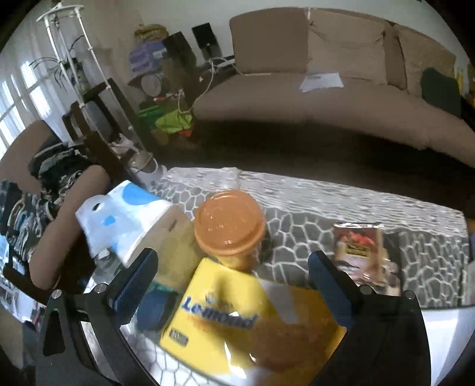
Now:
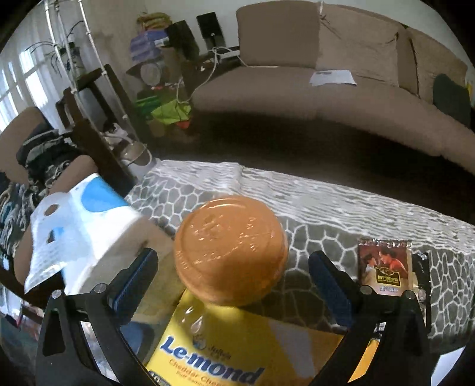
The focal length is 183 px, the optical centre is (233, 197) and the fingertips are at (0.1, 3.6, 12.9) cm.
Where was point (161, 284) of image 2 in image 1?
[180, 259]
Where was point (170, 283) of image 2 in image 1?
[188, 257]
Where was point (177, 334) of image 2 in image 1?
[194, 294]
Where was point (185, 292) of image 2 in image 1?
[201, 261]
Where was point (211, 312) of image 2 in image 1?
[219, 275]
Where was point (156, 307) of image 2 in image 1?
[178, 273]
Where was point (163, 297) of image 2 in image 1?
[183, 267]
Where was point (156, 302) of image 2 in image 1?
[179, 269]
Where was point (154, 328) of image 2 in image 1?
[176, 291]
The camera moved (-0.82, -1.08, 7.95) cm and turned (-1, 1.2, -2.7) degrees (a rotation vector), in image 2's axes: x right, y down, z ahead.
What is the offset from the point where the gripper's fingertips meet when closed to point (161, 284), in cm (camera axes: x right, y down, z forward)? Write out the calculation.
In image 1: (180, 259)
Lens distortion: too large to triangulate
Estimated depth: about 14.3 cm
Right of the camera: about -6.5 cm
Down from the camera: about 7.8 cm
From the fingertips = (right, down, depth) - fingertips = (-6.5, 7.8, 14.3) - (0.1, 3.6, 12.9) = (-6.6, 4.2, 1.4) cm
Between the fingers? no
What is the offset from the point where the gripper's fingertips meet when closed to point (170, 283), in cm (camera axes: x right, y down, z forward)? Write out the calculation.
In image 1: (188, 257)
Lens distortion: too large to triangulate
Estimated depth: about 15.4 cm
Right of the camera: about -6.0 cm
Down from the camera: about 8.2 cm
From the fingertips = (right, down, depth) - fingertips = (-6.0, 8.2, 15.4) - (0.1, 3.6, 12.9) = (-6.1, 4.6, 2.5) cm
Between the fingers? no
